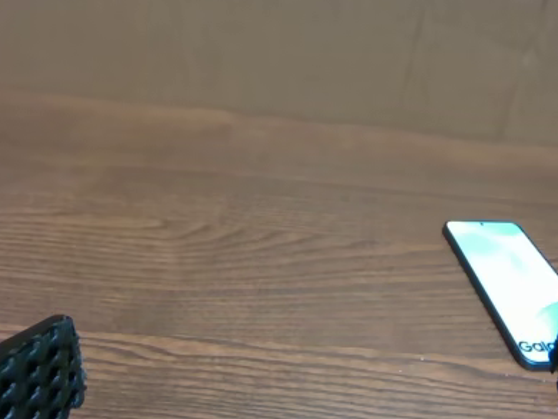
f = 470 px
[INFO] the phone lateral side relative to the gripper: right
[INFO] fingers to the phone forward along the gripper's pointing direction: 21.0 cm
